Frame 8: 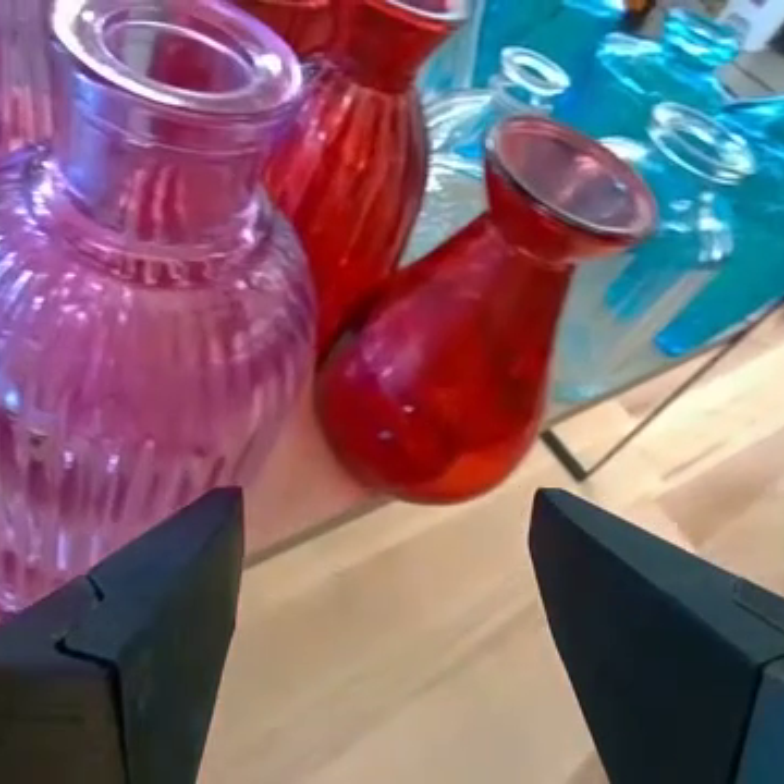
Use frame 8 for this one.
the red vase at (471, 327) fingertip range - 0.08 metres
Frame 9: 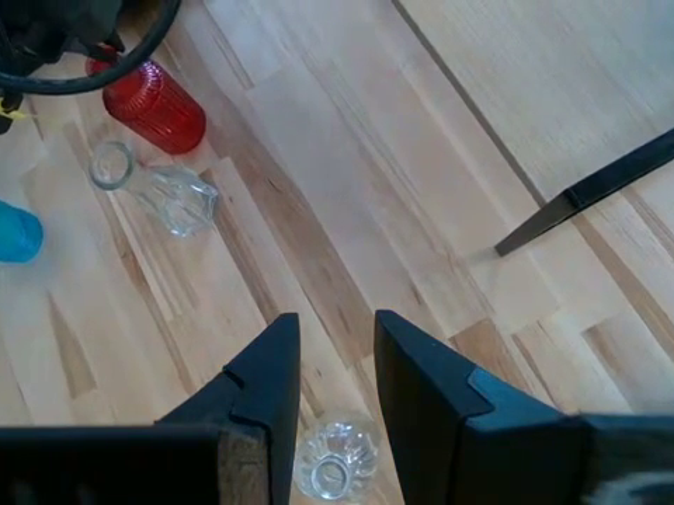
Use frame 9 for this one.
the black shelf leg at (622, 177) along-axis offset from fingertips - 0.11 metres
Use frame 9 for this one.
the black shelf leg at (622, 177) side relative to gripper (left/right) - Right
